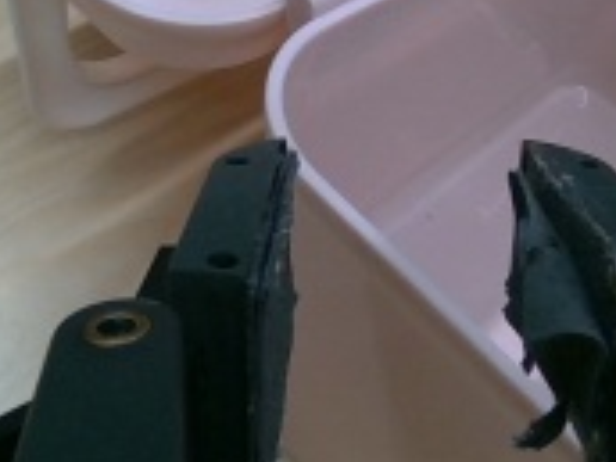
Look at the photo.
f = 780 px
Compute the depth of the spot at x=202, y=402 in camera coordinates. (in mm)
77 millimetres

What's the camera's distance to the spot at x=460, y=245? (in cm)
28.0 centimetres

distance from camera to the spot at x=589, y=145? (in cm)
31.5 centimetres

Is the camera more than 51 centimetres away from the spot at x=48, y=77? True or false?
false

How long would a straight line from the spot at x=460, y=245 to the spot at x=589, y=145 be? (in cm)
8.1 centimetres

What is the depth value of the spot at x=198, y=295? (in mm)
76 millimetres

